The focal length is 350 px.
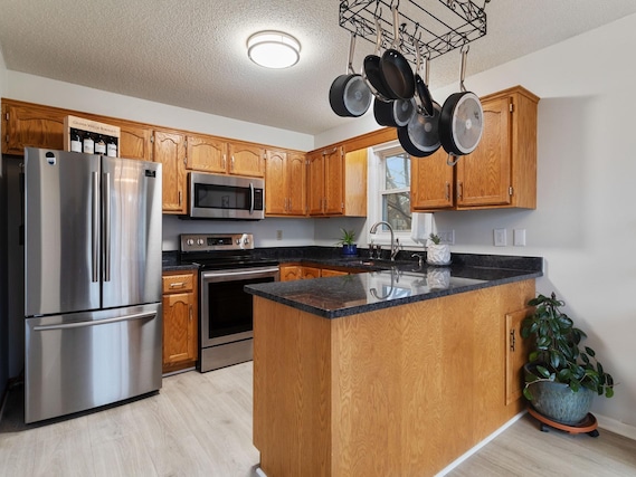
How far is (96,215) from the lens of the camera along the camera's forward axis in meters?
2.32

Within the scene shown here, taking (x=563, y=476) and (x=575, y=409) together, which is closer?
(x=563, y=476)

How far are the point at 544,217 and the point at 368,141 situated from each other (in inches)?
66.6

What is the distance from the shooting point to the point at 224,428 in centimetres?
215

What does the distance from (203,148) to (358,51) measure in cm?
173

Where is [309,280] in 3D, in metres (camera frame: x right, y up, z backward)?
(-0.05, -0.22, -1.84)

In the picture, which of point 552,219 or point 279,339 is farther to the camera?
point 552,219

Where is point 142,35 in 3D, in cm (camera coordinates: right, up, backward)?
(-111, 129, -222)

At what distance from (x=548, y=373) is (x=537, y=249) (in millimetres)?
829

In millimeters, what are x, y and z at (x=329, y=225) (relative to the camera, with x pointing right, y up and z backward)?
(141, 168, -4366)

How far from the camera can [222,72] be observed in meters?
2.72

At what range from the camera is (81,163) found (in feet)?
7.49

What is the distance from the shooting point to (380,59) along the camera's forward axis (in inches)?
52.2

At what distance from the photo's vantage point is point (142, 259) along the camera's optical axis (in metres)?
2.52

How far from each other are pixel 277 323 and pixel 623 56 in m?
2.50

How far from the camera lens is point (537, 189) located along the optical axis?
7.89ft

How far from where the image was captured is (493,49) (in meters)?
2.38

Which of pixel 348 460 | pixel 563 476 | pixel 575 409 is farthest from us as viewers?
pixel 575 409

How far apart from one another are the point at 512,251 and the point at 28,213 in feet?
10.5

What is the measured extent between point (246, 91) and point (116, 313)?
2076 mm

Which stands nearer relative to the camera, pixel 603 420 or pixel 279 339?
pixel 279 339

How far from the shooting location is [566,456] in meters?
1.83

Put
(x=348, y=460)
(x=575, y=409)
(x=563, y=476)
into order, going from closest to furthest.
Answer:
(x=348, y=460)
(x=563, y=476)
(x=575, y=409)
